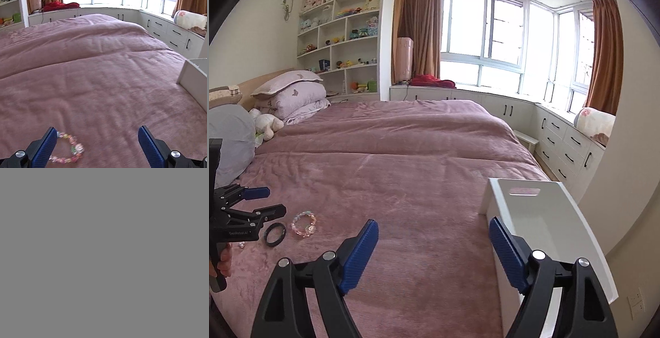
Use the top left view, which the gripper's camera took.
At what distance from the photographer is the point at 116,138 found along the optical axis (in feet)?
0.831

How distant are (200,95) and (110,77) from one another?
0.308 meters

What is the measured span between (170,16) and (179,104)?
228.8 centimetres

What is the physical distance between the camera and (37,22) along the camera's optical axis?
148.7 centimetres

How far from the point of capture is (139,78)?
424 millimetres

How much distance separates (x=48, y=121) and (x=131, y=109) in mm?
206

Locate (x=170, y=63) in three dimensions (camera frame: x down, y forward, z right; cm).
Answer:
(-9.6, 51.7, 29.9)

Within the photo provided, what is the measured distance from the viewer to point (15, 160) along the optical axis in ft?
0.183

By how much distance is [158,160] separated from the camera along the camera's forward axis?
0.230 ft

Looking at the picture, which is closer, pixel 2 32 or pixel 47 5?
pixel 2 32

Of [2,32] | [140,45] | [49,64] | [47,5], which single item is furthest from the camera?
[47,5]

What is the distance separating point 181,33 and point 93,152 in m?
1.658

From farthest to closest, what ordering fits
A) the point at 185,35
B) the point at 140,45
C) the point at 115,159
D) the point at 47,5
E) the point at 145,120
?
the point at 47,5 → the point at 185,35 → the point at 140,45 → the point at 145,120 → the point at 115,159

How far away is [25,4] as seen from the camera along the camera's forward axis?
120.6 cm

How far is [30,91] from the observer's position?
0.359 metres

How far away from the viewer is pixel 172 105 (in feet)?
1.087

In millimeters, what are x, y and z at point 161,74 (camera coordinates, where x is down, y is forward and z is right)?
(-37, 444, 215)

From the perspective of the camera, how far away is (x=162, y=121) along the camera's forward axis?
0.290 metres

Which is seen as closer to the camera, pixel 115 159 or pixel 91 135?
pixel 115 159

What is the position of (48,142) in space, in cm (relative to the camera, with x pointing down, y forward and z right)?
(4.6, 9.0, -4.4)

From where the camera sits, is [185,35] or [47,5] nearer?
[185,35]

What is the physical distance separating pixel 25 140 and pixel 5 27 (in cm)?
148.9

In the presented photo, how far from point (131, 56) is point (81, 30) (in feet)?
1.104
